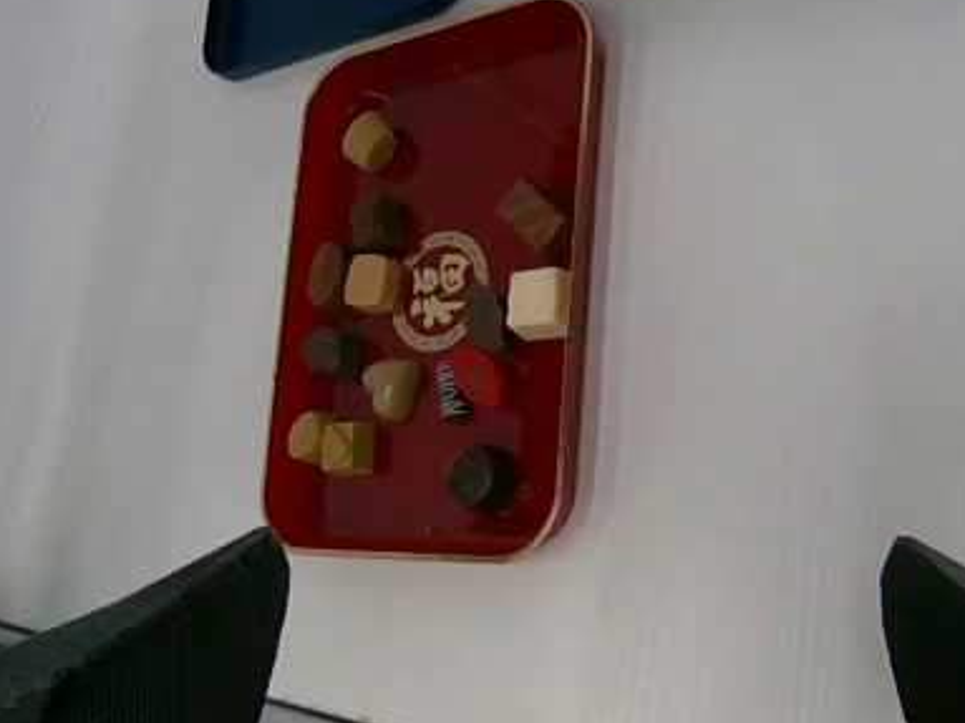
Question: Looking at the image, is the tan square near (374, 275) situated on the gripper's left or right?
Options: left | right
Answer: left

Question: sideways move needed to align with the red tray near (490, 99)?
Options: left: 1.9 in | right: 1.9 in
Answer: left: 1.9 in

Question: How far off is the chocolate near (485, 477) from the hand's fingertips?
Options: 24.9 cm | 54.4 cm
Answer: 24.9 cm

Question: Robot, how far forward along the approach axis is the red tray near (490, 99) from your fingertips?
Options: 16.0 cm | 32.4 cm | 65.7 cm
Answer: 32.4 cm

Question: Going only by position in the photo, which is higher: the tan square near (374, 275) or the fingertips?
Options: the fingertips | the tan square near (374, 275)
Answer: the tan square near (374, 275)

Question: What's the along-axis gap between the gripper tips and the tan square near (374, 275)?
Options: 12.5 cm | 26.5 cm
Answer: 26.5 cm

